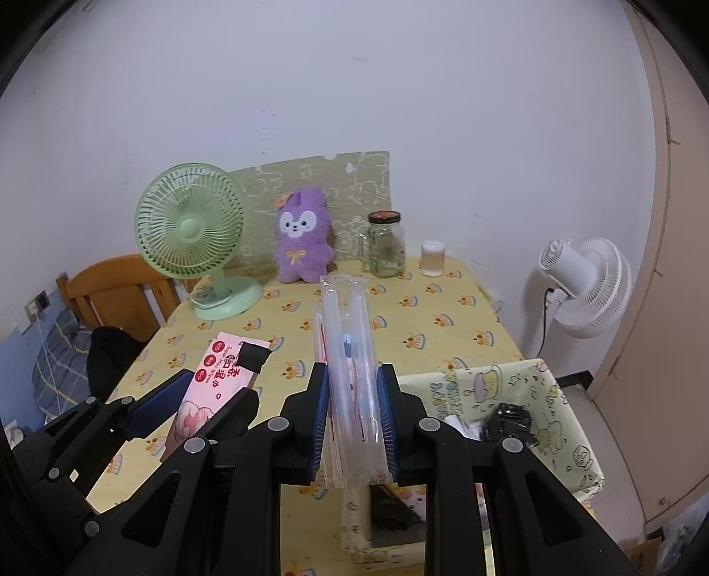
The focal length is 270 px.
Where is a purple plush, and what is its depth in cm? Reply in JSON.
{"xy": [304, 239], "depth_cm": 58.2}
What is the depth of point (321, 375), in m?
0.106
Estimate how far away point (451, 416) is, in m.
0.241
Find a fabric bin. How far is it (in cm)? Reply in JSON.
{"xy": [563, 399], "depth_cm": 17.7}
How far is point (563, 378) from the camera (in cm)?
98.3
